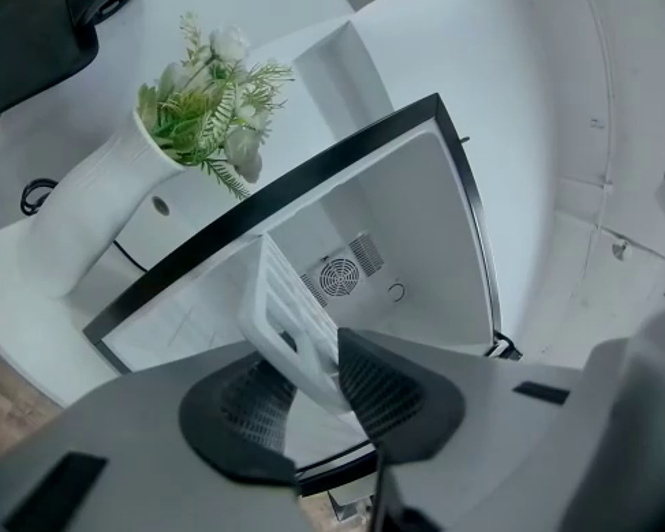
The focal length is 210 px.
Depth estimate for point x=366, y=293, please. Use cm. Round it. about 45 cm
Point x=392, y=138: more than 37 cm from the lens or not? no
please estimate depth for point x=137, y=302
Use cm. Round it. about 14 cm
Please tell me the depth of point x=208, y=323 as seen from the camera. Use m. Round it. about 0.33 m
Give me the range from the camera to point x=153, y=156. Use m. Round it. about 0.11 m
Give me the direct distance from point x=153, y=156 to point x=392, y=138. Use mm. about 203 mm
